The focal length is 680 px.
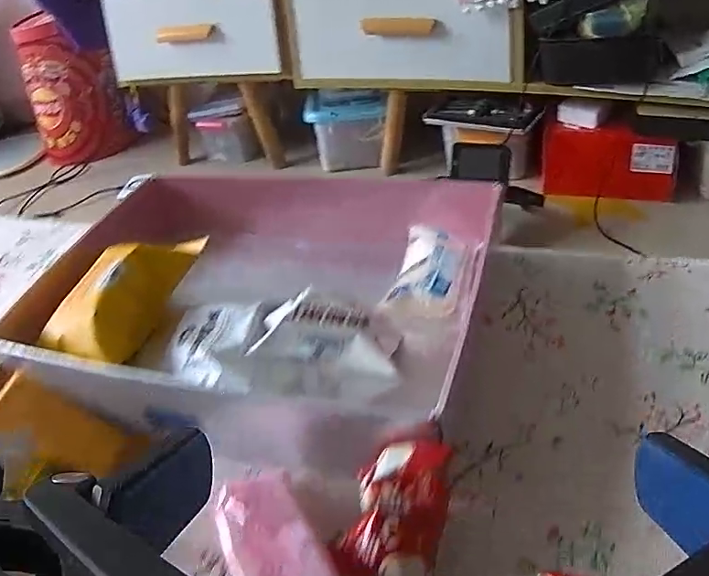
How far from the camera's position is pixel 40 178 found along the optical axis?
4.737 feet

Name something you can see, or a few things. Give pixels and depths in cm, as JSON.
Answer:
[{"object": "pink pack", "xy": [273, 544], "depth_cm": 23.5}]

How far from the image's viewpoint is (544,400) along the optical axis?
316mm

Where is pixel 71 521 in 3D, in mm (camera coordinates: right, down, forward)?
(-37, 30, 79)

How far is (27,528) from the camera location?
7.9cm

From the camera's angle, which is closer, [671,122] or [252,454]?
[252,454]

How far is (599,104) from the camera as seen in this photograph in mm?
1024

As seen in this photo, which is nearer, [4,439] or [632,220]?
[4,439]

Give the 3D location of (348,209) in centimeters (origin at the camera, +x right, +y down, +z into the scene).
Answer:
(-0.4, -5.0, 43.8)

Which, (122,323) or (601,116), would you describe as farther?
(601,116)

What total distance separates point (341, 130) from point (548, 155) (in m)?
0.378

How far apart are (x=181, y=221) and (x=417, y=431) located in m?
0.289

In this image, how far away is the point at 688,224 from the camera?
994mm

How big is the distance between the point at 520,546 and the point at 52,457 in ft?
0.703

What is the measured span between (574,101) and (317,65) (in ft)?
1.421

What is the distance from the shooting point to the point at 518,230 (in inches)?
40.84

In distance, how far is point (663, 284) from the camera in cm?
37.6

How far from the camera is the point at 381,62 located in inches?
42.37
